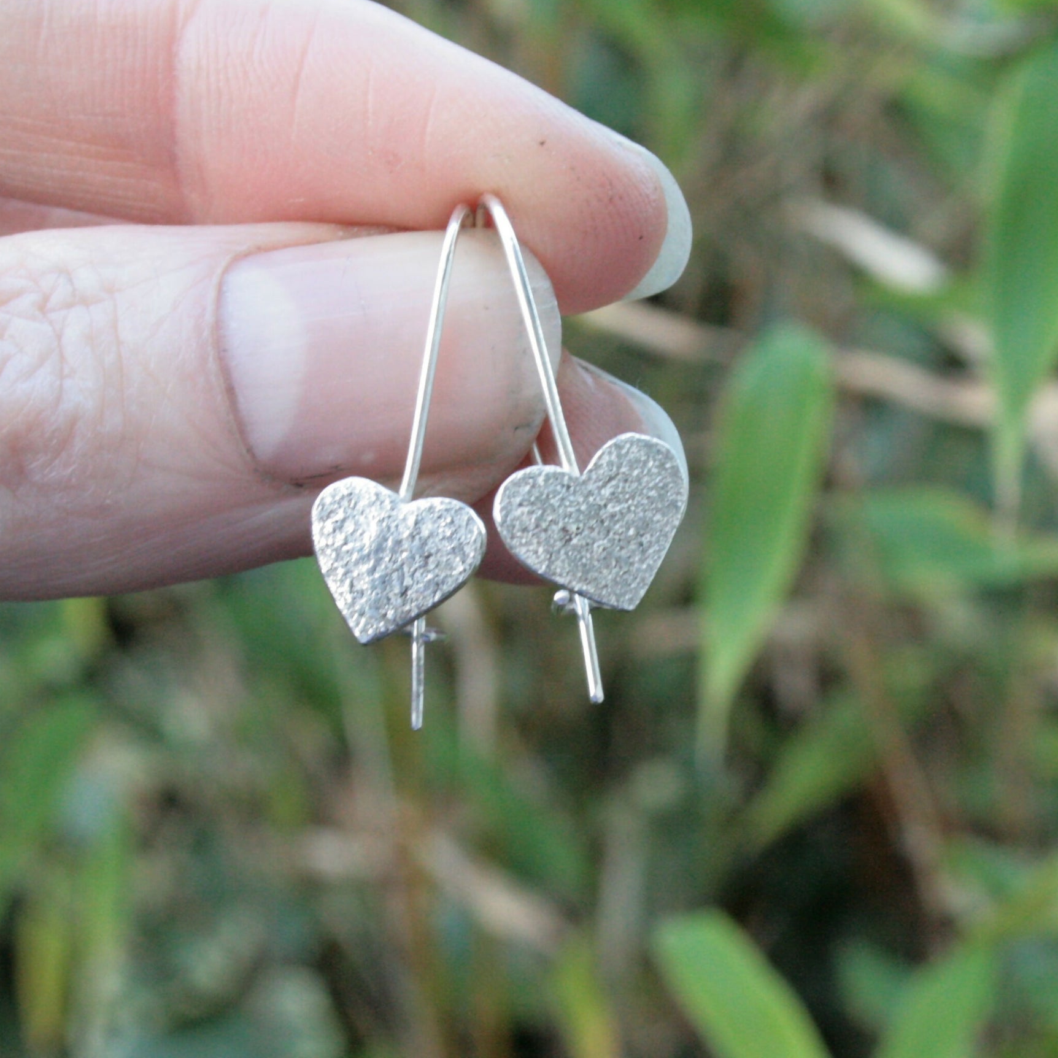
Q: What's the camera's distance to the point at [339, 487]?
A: Its depth is about 0.100 m.
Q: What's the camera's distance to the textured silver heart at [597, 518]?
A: Its depth is about 0.101 m.
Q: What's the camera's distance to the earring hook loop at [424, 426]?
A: Its depth is about 0.100 m.
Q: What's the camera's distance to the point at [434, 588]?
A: Its depth is about 0.100 m.
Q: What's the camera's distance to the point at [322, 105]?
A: Its depth is about 0.107 m.
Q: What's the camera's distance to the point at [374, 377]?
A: Its depth is about 0.101 m.
